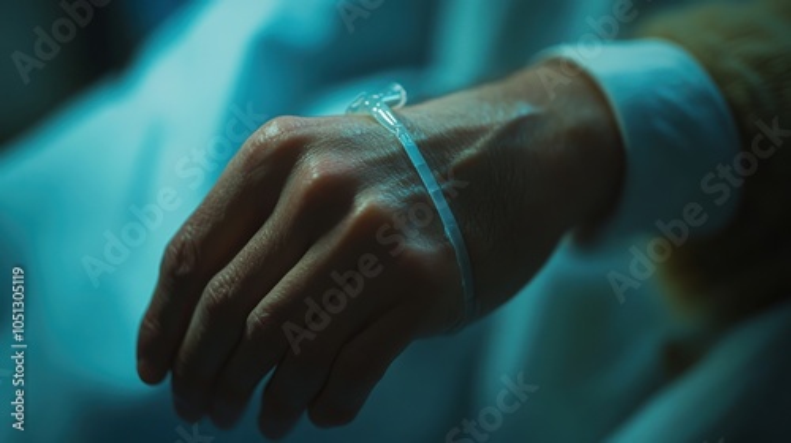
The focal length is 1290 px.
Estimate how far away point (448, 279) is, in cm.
38.0
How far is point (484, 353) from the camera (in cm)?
47.7
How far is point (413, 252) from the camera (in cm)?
37.5
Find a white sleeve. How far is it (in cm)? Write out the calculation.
Location: (665, 136)
Endpoints: (627, 41), (703, 234)
Size in pixels = √((703 - 627)² + (234 - 41)²) = 207 px
Real size ≈ 7.0 cm
Depth = focal length × real size / size in pixels = 1290 × 7.0 / 207 = 43.6 cm
